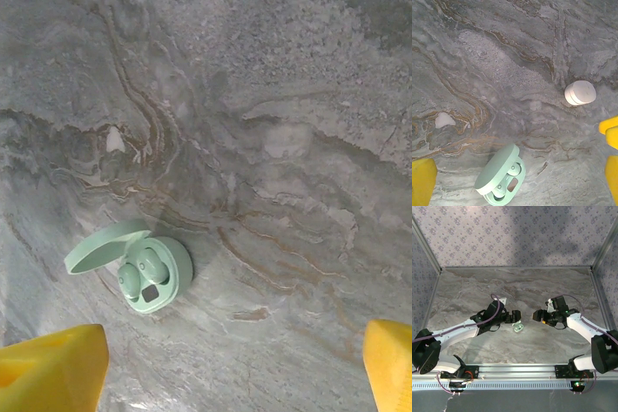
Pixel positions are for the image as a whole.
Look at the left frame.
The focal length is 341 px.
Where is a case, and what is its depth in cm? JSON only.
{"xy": [131, 270], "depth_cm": 20.7}
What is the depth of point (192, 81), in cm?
18.6
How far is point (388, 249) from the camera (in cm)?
13.5
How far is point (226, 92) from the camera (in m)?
0.173
